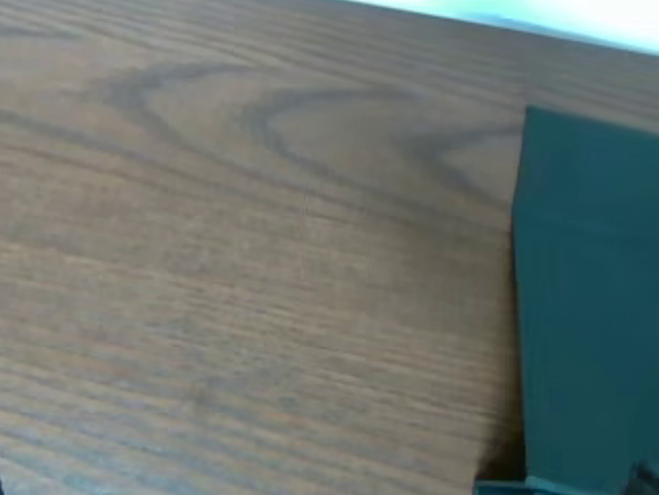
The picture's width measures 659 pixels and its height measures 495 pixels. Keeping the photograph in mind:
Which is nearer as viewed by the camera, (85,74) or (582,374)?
(582,374)

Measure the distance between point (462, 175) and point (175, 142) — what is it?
18.4cm

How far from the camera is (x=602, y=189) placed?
43.4cm

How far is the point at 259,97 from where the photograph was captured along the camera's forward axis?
434 mm

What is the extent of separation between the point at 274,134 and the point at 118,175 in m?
0.101

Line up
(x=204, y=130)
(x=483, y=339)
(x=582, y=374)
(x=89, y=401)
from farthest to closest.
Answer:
(x=204, y=130) > (x=483, y=339) > (x=89, y=401) > (x=582, y=374)

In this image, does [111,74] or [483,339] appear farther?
[111,74]

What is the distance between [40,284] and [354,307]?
186 millimetres

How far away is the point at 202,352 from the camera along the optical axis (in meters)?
0.382

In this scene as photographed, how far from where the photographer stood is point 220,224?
1.332ft

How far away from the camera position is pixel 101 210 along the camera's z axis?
15.84 inches

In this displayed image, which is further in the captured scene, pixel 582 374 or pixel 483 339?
pixel 483 339

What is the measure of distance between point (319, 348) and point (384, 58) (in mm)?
200

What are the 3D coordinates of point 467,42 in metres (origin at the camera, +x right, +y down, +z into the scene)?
(0.093, -0.140, 0.460)

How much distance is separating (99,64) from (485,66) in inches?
10.10

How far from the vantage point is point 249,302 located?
39.3 cm

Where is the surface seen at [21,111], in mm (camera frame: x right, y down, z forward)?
(-196, -86, 417)

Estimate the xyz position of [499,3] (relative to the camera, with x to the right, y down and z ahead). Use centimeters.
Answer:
(11.4, -16.5, 45.6)

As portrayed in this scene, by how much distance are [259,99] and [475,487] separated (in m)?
0.269

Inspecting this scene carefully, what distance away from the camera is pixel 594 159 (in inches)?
17.34

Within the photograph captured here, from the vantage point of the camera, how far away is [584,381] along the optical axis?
1.118ft

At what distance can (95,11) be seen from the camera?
0.443 metres

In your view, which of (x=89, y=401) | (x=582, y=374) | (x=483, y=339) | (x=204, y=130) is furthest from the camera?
(x=204, y=130)
